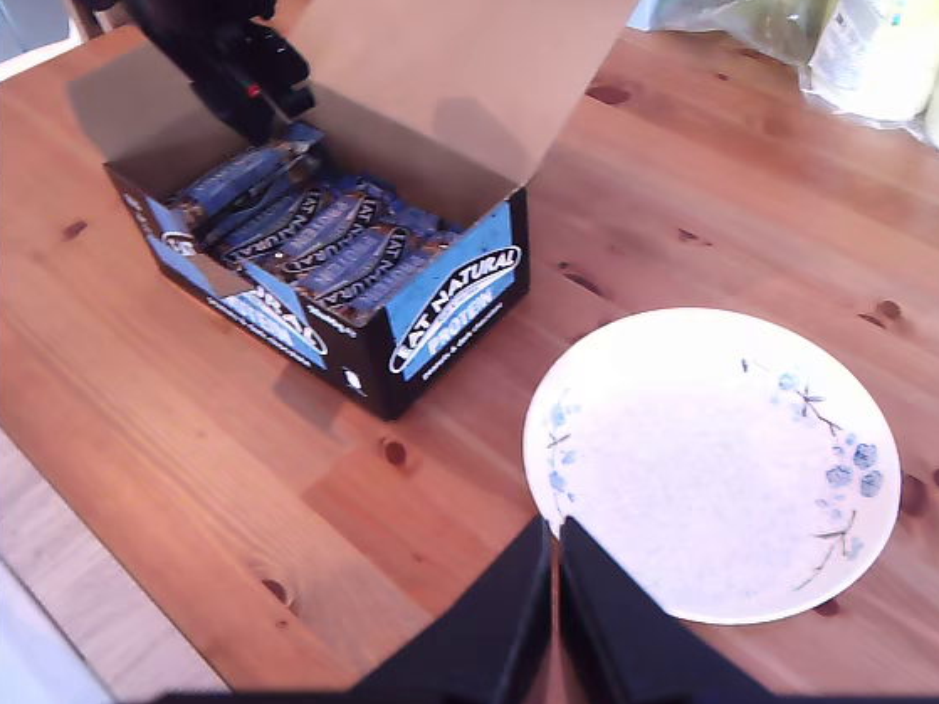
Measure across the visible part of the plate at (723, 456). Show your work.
Actual size ≈ 19.2 cm
Opposite edges: (561, 356), (870, 565)
Size in the image = √((870 − 561)² + (565 − 356)²) = 373 px
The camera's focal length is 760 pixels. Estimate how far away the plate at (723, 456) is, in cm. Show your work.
Depth = focal length × actual size / size in the image = 760 × 19.2 / 373 = 39.1 cm
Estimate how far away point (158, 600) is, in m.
0.40
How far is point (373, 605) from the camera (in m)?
0.39
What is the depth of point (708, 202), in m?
0.58
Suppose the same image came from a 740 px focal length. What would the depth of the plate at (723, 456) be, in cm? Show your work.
Depth = focal length × actual size / size in the image = 740 × 19.2 / 373 = 38.1 cm
